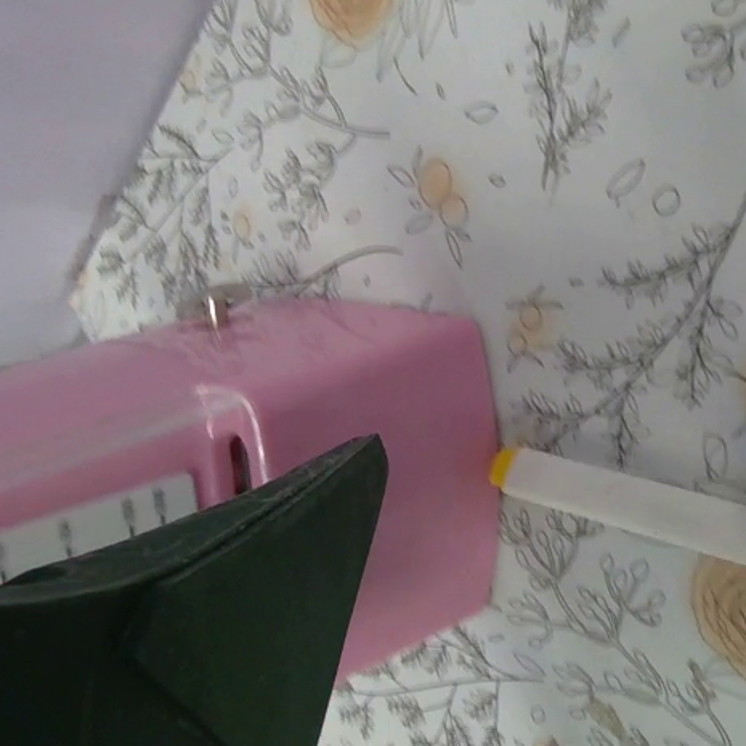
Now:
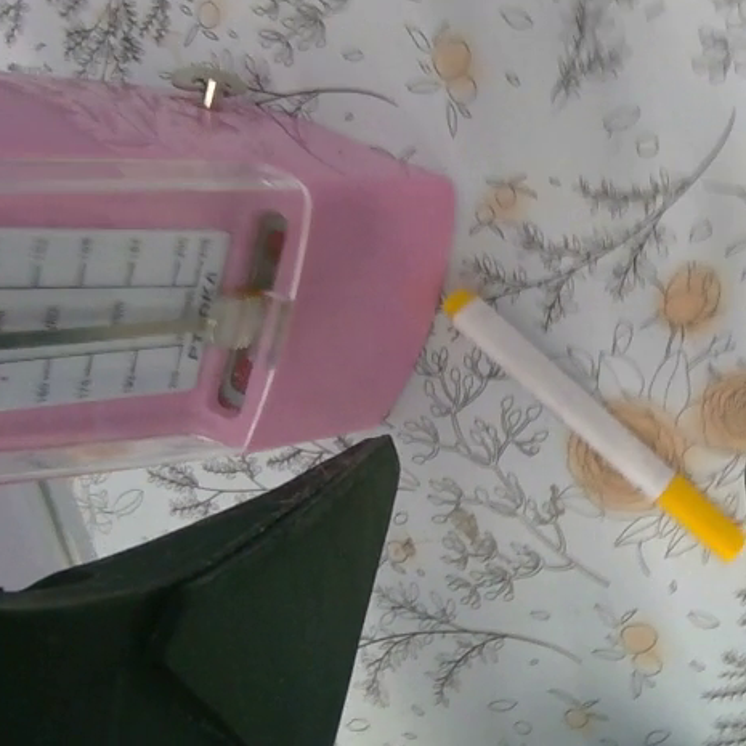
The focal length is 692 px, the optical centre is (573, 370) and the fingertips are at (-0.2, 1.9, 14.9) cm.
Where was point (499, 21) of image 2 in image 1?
[466, 123]
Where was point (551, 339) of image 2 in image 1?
[631, 476]
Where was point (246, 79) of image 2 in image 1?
[282, 276]
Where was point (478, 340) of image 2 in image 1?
[534, 499]
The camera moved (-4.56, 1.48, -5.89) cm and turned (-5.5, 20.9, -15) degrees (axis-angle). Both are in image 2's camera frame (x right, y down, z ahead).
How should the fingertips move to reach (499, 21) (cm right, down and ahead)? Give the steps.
Match in image 1: (466, 123)
Lens distortion: small
With the camera's turn undone = (466, 123) rotated by (5.5, -20.9, 15) degrees = (264, -49)
Disparity in x = 264 − 499 = -235 px
Pixels from centre = 264 − 573 = -309 px
Depth = (focal length × move right − pixels from centre × move ahead) ÷ disparity = (692 × (-4.56) − (-309) × (-5.89)) ÷ (-235) = (-3155.52 − 1820.01) ÷ (-235) = -4975.53 ÷ (-235) = 21.2 cm
Right of the camera = (x − centre x) × depth ÷ focal length = (499 − 573) × 21.2 ÷ 692 = -2.3 cm
Down from the camera = (y − centre y) × depth ÷ focal length = (21 − 370) × 21.2 ÷ 692 = -10.7 cm
From the fingertips = (right, down, depth) − fingertips = (-2.3, -10.7, 21.2) − (-0.2, 1.9, 14.9) = (-2.1, -12.6, 6.3) cm
Between the fingers? no
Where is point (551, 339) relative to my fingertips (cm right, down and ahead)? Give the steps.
Match in image 1: (631, 476)
Lens distortion: small
With the camera's turn undone = (631, 476) rotated by (5.5, -20.9, 15) degrees = (354, 390)
Disparity in x = 354 − 551 = -197 px
Pixels from centre = 354 − 573 = -219 px
Depth = (focal length × move right − pixels from centre × move ahead) ÷ disparity = (692 × (-4.56) − (-219) × (-5.89)) ÷ (-197) = (-3155.52 − 1289.91) ÷ (-197) = -4445.43 ÷ (-197) = 22.6 cm
Right of the camera = (x − centre x) × depth ÷ focal length = (551 − 573) × 22.6 ÷ 692 = -0.7 cm
Down from the camera = (y − centre y) × depth ÷ focal length = (339 − 370) × 22.6 ÷ 692 = -1.0 cm
From the fingertips = (right, down, depth) − fingertips = (-0.7, -1.0, 22.6) − (-0.2, 1.9, 14.9) = (-0.5, -2.9, 7.7) cm
Between the fingers? no
